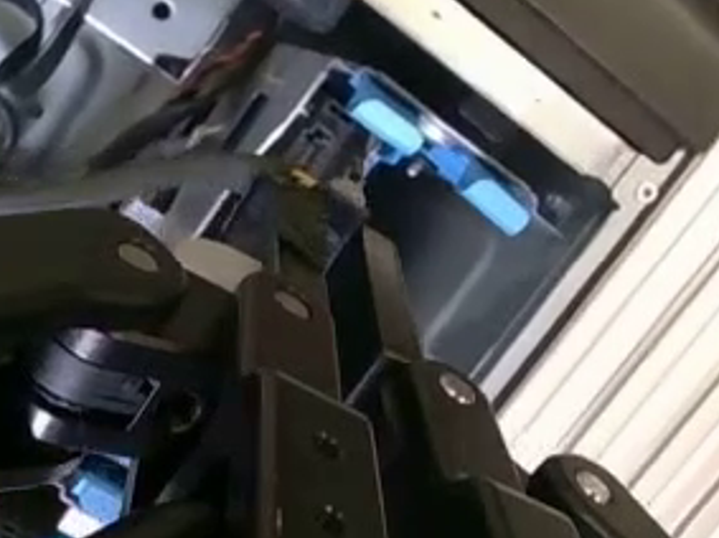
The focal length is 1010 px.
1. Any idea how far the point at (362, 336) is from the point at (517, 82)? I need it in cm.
9 centimetres
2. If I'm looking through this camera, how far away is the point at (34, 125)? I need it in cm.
33 centimetres
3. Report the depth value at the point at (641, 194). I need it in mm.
220 millimetres
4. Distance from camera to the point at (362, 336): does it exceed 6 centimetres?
Yes
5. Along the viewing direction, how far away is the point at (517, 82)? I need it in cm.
20 centimetres
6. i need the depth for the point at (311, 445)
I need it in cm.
9 centimetres
